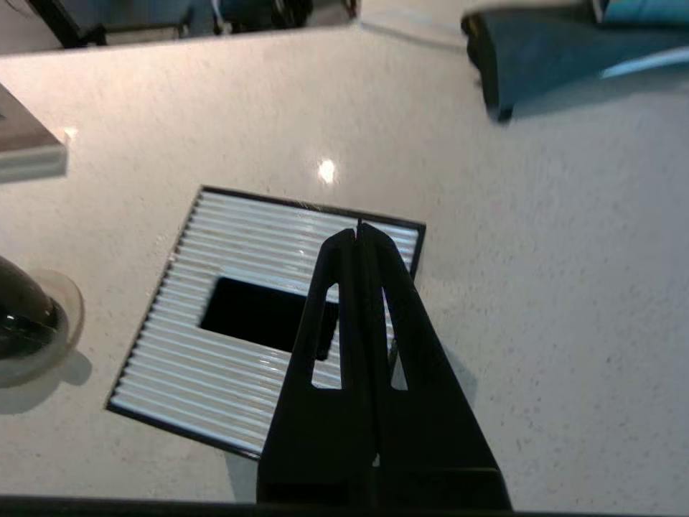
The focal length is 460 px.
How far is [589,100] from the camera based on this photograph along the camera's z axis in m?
0.440

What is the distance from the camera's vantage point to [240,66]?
1.694 feet

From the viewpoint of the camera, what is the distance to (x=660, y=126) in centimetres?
42.0

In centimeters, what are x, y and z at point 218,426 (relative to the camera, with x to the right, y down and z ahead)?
(-5.8, 7.7, 20.9)

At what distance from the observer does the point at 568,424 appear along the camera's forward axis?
330 mm

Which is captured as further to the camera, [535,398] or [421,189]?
[421,189]

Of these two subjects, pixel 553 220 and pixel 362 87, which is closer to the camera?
pixel 553 220

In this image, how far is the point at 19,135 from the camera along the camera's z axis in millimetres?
478

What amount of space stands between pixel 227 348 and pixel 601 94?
0.416 metres

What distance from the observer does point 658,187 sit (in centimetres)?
39.8

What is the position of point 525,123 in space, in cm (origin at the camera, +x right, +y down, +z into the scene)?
(16.7, -12.5, 44.0)

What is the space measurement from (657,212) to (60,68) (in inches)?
26.06

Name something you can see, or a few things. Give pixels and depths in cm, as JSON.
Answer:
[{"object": "tissue box", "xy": [260, 316], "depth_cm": 23.3}]

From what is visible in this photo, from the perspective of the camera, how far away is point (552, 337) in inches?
14.12

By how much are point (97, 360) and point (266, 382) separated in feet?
0.819

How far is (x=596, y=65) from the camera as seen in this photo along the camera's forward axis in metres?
0.420

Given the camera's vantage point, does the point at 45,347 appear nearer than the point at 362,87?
Yes

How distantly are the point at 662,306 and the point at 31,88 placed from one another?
698 millimetres
